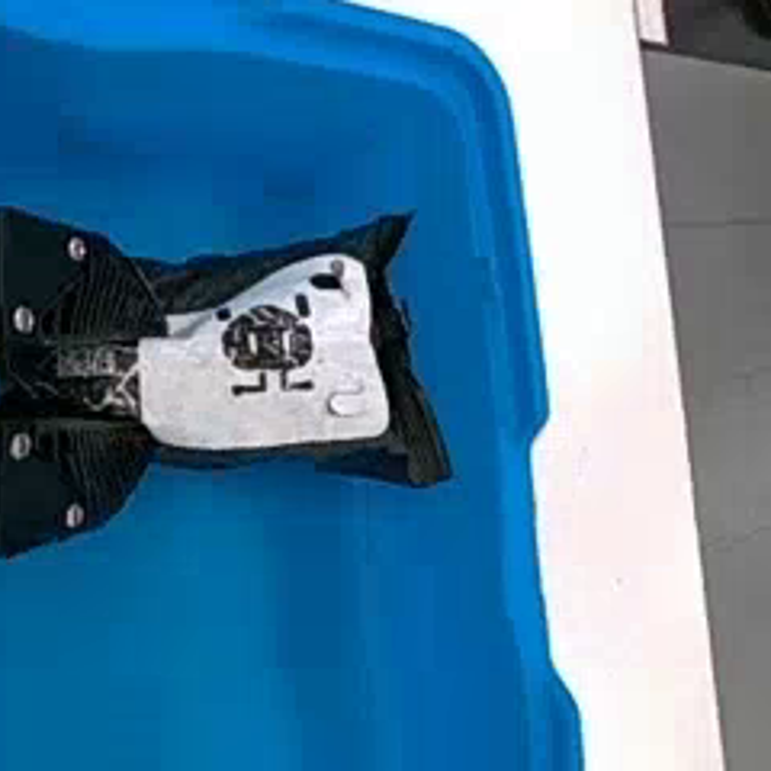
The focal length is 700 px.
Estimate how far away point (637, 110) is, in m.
0.363
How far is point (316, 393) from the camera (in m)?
0.191
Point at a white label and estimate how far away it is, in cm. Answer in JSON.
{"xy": [258, 374], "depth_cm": 18.5}
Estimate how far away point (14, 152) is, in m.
0.199
